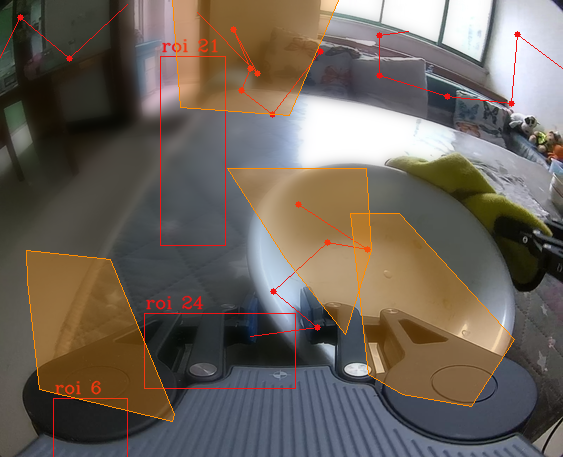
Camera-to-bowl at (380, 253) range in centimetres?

21 centimeters

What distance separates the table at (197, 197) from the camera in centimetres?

27 centimeters

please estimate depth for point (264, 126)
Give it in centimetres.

41 centimeters

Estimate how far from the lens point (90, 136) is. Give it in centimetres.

184 centimeters

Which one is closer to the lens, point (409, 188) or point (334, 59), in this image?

Point (409, 188)

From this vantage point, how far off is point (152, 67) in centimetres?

245 centimeters

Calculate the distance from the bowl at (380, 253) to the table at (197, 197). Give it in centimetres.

19 centimeters

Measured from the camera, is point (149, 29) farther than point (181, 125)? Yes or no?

Yes

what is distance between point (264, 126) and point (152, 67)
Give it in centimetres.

314 centimeters

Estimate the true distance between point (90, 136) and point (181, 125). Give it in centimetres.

92 centimeters

